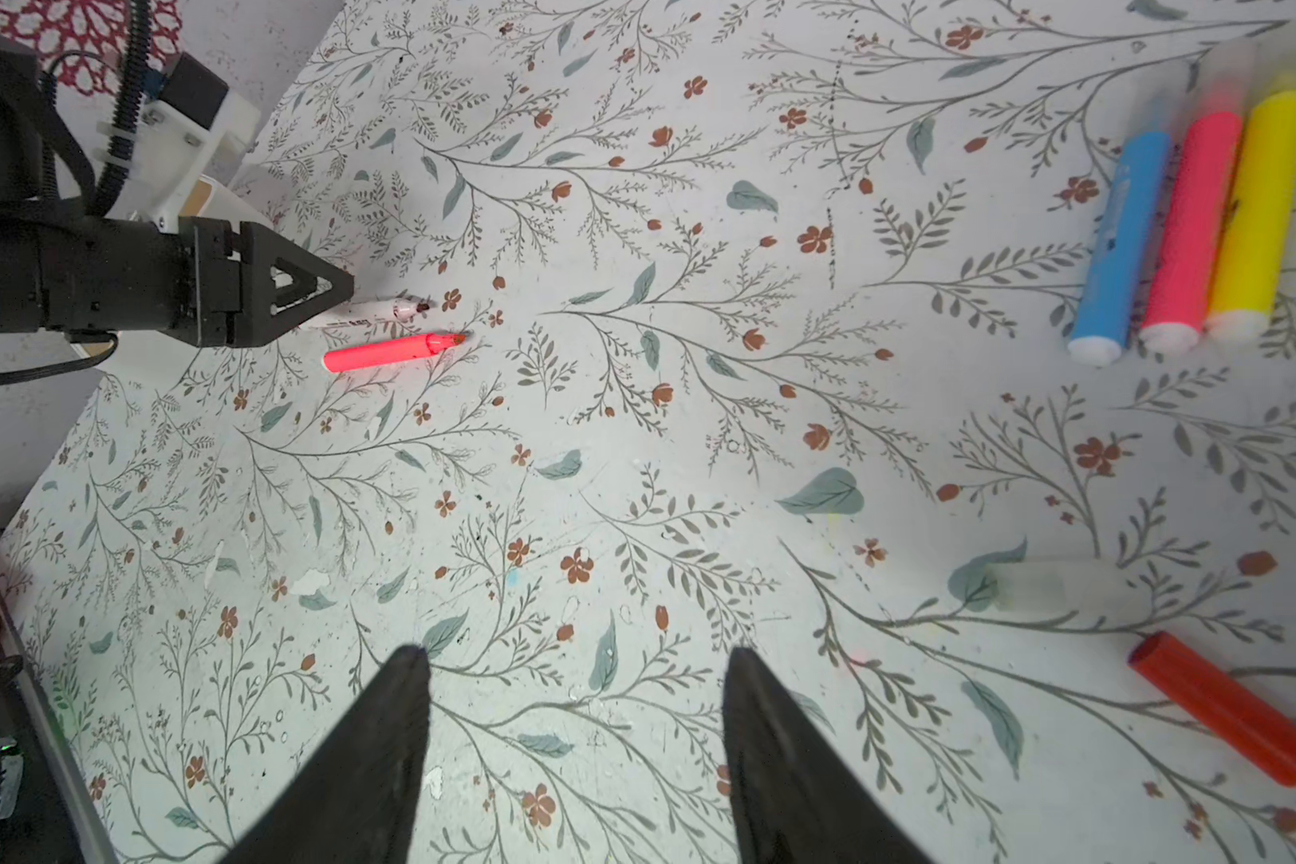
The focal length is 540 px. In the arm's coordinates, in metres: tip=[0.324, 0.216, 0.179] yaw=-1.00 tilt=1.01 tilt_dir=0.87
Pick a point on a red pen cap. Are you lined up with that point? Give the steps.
Red pen cap: pixel (1211, 696)
Going straight down, the gripper lands at: (734, 670)
Gap right in the picture ≈ 0.143 m
Gap up in the picture ≈ -0.009 m
Picture right, in the arm's axes = (cos(yaw), sin(yaw)) = (cos(-1.00), sin(-1.00)) = (0.540, -0.841)
Picture up, in the arm's axes = (-sin(yaw), cos(yaw)) = (0.841, 0.540)
Move = gap right × picture right + gap up × picture up = 0.143 × (0.540, -0.841) + (-0.009) × (0.841, 0.540) = (0.070, -0.125) m
New position = tip + move = (0.324, 0.216) + (0.070, -0.125) = (0.394, 0.091) m
Length of the move = √(0.070² + (-0.125)²) = 0.143 m
Lined up (within 0.02 m)? 0.143 ≥ 0.02, so no
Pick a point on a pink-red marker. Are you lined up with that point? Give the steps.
Pink-red marker: pixel (402, 350)
Going straight down, the gripper lands at: (734, 670)
Gap right in the picture ≈ -0.194 m
Gap up in the picture ≈ 0.183 m
Picture right, in the arm's axes = (cos(yaw), sin(yaw)) = (cos(-1.00), sin(-1.00)) = (0.540, -0.841)
Picture up, in the arm's axes = (-sin(yaw), cos(yaw)) = (0.841, 0.540)
Move = gap right × picture right + gap up × picture up = -0.194 × (0.540, -0.841) + 0.183 × (0.841, 0.540) = (0.049, 0.262) m
New position = tip + move = (0.324, 0.216) + (0.049, 0.262) = (0.373, 0.478) m
Length of the move = √(0.049² + 0.262²) = 0.267 m
Lined up (within 0.02 m)? 0.267 ≥ 0.02, so no
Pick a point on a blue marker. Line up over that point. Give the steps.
Blue marker: pixel (1099, 337)
Going straight down, the gripper lands at: (734, 670)
Gap right in the picture ≈ 0.155 m
Gap up in the picture ≈ 0.104 m
Picture right, in the arm's axes = (cos(yaw), sin(yaw)) = (cos(-1.00), sin(-1.00)) = (0.540, -0.841)
Picture up, in the arm's axes = (-sin(yaw), cos(yaw)) = (0.841, 0.540)
Move = gap right × picture right + gap up × picture up = 0.155 × (0.540, -0.841) + 0.104 × (0.841, 0.540) = (0.171, -0.074) m
New position = tip + move = (0.324, 0.216) + (0.171, -0.074) = (0.495, 0.142) m
Length of the move = √(0.171² + (-0.074)²) = 0.186 m
Lined up before the move (within 0.02 m)? 0.186 ≥ 0.02, so no
